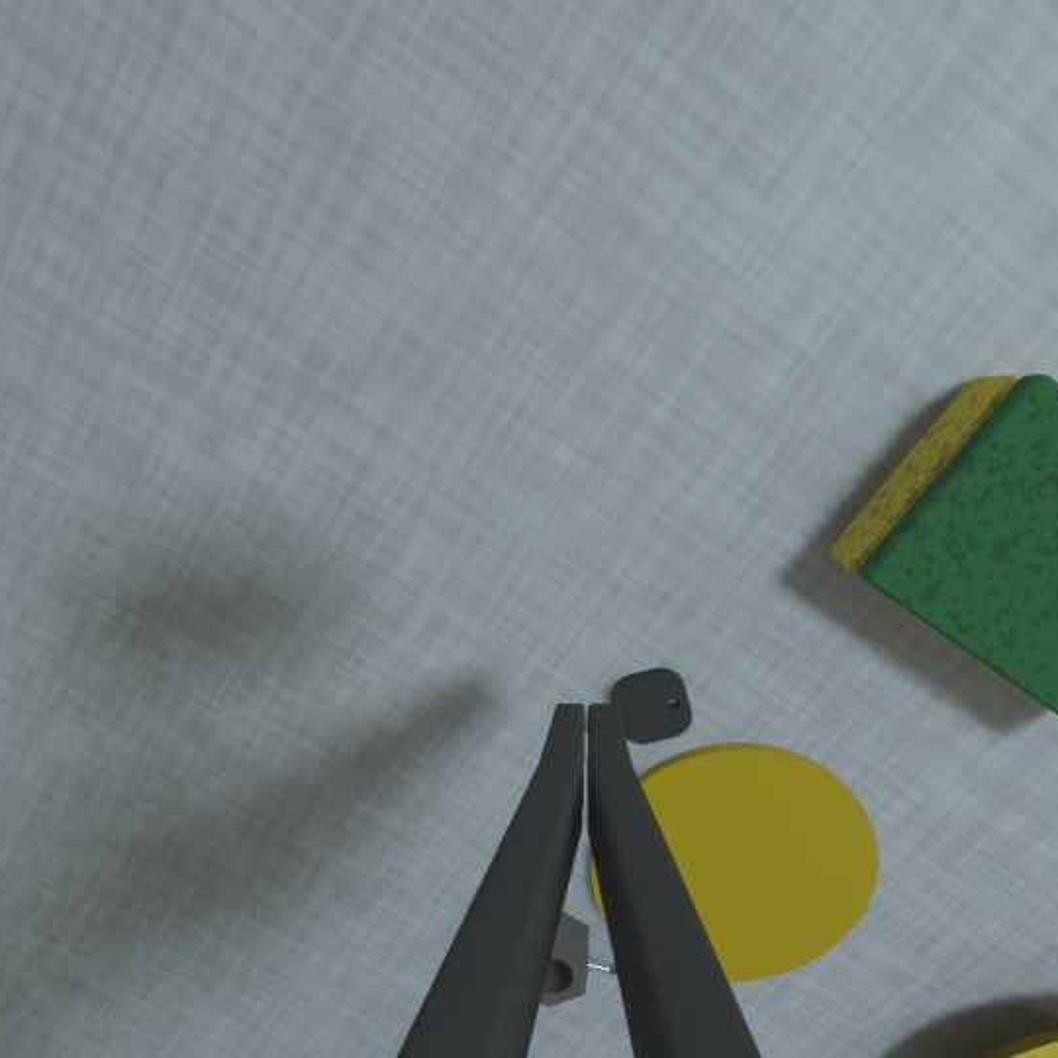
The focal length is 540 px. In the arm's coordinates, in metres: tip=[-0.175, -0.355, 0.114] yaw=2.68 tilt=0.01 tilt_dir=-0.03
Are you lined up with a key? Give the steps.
Key: at (651, 706)
Spot straight below the gripper: (589, 631)
Gap right in the image ~ 0.020 m
Gap up in the image ~ -0.025 m
Image right, in the arm's axes = (cos(yaw), sin(yaw)) = (cos(2.68), sin(2.68)) = (-0.895, 0.445)
Image up, in the arm's axes = (-sin(yaw), cos(yaw)) = (-0.445, -0.895)
Move = gap right * image right + gap up * image up = 0.020 * (-0.895, 0.445) + (-0.025) * (-0.445, -0.895) = (-0.007, 0.031) m
Goal = tip + move = (-0.175, -0.355) + (-0.007, 0.031) = (-0.182, -0.324) m
Distance to move = sqrt((-0.007)**2 + 0.031**2) = 0.032 m
Lined up (within 0.02 m)? 0.032 >= 0.02, so no
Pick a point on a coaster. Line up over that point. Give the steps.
Coaster: at (765, 853)
Spot straight below the gripper: (589, 631)
Gap right in the image ~ 0.061 m
Gap up in the image ~ -0.080 m
Image right, in the arm's axes = (cos(yaw), sin(yaw)) = (cos(2.68), sin(2.68)) = (-0.895, 0.445)
Image up, in the arm's axes = (-sin(yaw), cos(yaw)) = (-0.445, -0.895)
Move = gap right * image right + gap up * image up = 0.061 * (-0.895, 0.445) + (-0.080) * (-0.445, -0.895) = (-0.019, 0.099) m
Goal = tip + move = (-0.175, -0.355) + (-0.019, 0.099) = (-0.194, -0.256) m
Distance to move = sqrt((-0.019)**2 + 0.099**2) = 0.101 m
Lined up to begin with (within 0.02 m)? 0.101 >= 0.02, so no
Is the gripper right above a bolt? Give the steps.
Bolt: at (600, 966)
Spot straight below the gripper: (589, 631)
Gap right in the image ~ 0.005 m
Gap up in the image ~ -0.134 m
Image right, in the arm's axes = (cos(yaw), sin(yaw)) = (cos(2.68), sin(2.68)) = (-0.895, 0.445)
Image up, in the arm's axes = (-sin(yaw), cos(yaw)) = (-0.445, -0.895)
Move = gap right * image right + gap up * image up = 0.005 * (-0.895, 0.445) + (-0.134) * (-0.445, -0.895) = (0.055, 0.122) m
Goal = tip + move = (-0.175, -0.355) + (0.055, 0.122) = (-0.120, -0.233) m
Distance to move = sqrt(0.055**2 + 0.122**2) = 0.134 m
Lined up (within 0.02 m)? 0.134 >= 0.02, so no
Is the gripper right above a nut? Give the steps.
Nut: at (575, 955)
Spot straight below the gripper: (589, 631)
Gap right in the image ~ -0.003 m
Gap up in the image ~ -0.114 m
Image right, in the arm's axes = (cos(yaw), sin(yaw)) = (cos(2.68), sin(2.68)) = (-0.895, 0.445)
Image up, in the arm's axes = (-sin(yaw), cos(yaw)) = (-0.445, -0.895)
Move = gap right * image right + gap up * image up = -0.003 * (-0.895, 0.445) + (-0.114) * (-0.445, -0.895) = (0.053, 0.101) m
Goal = tip + move = (-0.175, -0.355) + (0.053, 0.101) = (-0.122, -0.254) m
Distance to move = sqrt(0.053**2 + 0.101**2) = 0.114 m
Lined up (within 0.02 m)? 0.114 >= 0.02, so no
